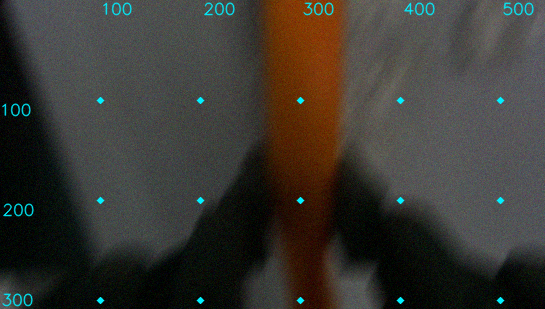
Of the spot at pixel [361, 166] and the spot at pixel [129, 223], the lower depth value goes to the spot at pixel [361, 166].
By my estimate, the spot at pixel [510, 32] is fifteen centimetres from the camera.
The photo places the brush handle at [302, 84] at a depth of eight centimetres.
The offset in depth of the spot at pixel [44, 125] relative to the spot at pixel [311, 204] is eight centimetres.
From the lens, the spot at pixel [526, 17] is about fourteen centimetres away.
